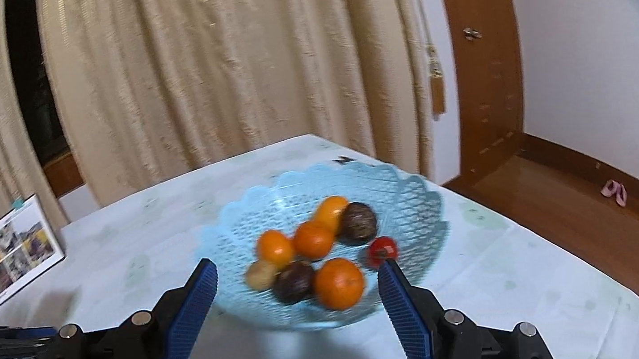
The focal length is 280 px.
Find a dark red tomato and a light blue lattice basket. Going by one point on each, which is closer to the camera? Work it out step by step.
Dark red tomato: at (383, 247), depth ~ 21.6 cm
Light blue lattice basket: at (408, 211), depth ~ 24.5 cm
Depths: 21.6 < 24.5
Closer to the camera: dark red tomato
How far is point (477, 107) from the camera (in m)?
1.297
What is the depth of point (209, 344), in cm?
19.5
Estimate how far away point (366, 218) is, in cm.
25.0
